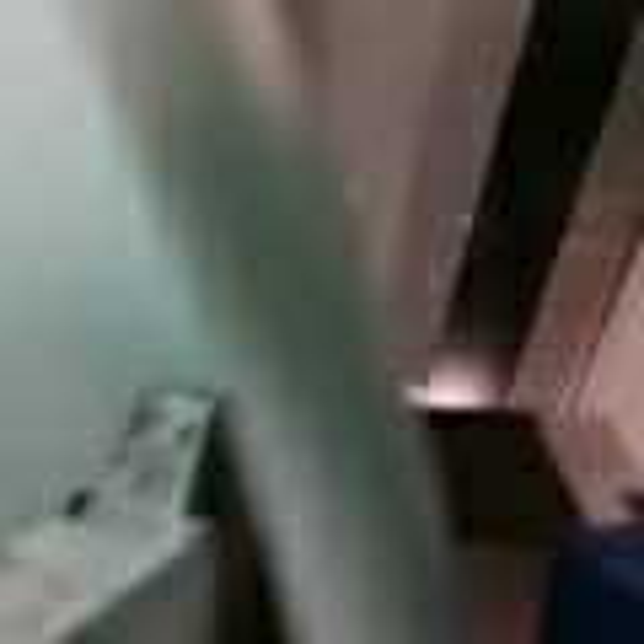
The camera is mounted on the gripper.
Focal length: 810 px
Q1. Can you see whether the spot at (609, 88) or the spot at (356, 72) is farther from the camera? Answer in a sentence.
A1. Of the spot at (609, 88) and the spot at (356, 72), the more remote from the camera is the spot at (356, 72).

Q2. How far from the camera would you say the spot at (367, 50) is in mm? Answer in a sentence.
A2. In camera coordinates, the spot at (367, 50) has a depth of 178 mm.

Q3. The spot at (528, 115) is how far from the camera in mm? Answer in a sentence.
A3. The depth of the spot at (528, 115) is 151 mm.

Q4. How far does the spot at (464, 356) lie from the point of view of this shot in mm? Answer in a sentence.
A4. The spot at (464, 356) appears at a camera distance of 173 mm.

Q5. Depth reading at the spot at (480, 158) in mm? Answer in a sentence.
A5. The picture puts the spot at (480, 158) at a depth of 157 mm.

Q6. Report the depth value at the spot at (340, 45). Measure in mm. Answer in a sentence.
A6. The spot at (340, 45) has a depth from the camera of 178 mm.

